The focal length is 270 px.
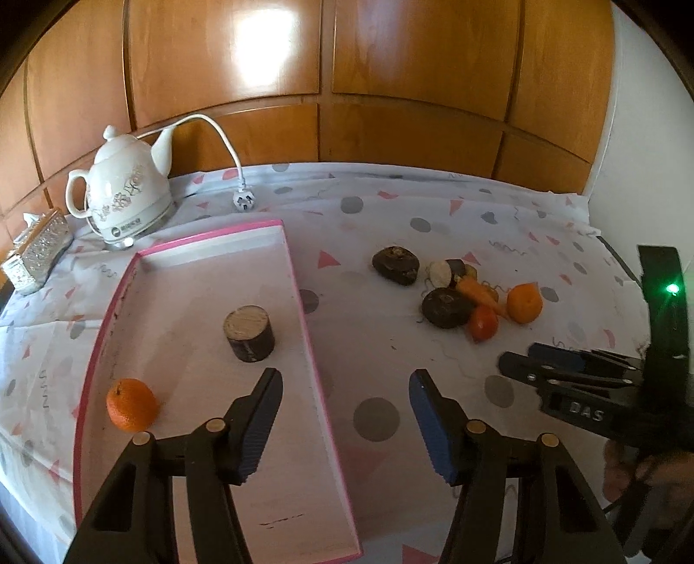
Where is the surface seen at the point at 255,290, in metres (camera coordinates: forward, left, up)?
(0.237, 0.082, 0.010)

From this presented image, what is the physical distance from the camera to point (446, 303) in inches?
8.58

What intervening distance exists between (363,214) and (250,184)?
0.224 m

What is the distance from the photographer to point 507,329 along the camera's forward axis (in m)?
0.226

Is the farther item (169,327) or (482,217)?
(482,217)

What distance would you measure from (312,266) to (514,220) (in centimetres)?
36.8

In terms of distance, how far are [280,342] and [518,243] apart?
0.377 metres

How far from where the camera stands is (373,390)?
0.585ft

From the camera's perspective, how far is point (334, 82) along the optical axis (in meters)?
0.341

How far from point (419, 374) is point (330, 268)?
0.588 ft

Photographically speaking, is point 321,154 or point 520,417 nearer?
point 520,417

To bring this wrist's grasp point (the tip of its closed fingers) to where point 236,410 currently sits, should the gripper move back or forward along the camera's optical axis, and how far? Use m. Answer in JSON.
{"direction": "back", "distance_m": 0.048}

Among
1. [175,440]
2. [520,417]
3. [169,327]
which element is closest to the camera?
[175,440]

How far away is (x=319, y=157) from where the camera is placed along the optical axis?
44.8 centimetres

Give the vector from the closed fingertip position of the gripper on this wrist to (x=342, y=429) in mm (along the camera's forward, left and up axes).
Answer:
(26, 1, -46)

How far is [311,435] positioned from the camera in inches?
5.95

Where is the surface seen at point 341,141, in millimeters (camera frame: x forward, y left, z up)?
(427, 6, 296)

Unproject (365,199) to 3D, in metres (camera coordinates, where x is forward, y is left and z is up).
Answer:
(0.349, -0.029, 0.141)

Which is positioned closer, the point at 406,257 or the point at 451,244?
the point at 406,257

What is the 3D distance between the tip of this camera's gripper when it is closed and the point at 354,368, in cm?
6.1

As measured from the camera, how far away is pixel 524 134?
0.407m

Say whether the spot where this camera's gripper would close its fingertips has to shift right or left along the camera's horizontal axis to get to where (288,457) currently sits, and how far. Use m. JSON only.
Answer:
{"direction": "left", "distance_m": 0.034}

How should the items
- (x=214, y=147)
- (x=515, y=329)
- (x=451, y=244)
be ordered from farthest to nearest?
1. (x=214, y=147)
2. (x=451, y=244)
3. (x=515, y=329)

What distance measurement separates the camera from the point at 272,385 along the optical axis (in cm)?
10.2

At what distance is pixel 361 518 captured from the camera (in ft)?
0.381

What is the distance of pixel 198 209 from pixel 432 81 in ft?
1.543

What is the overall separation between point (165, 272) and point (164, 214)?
0.541 ft
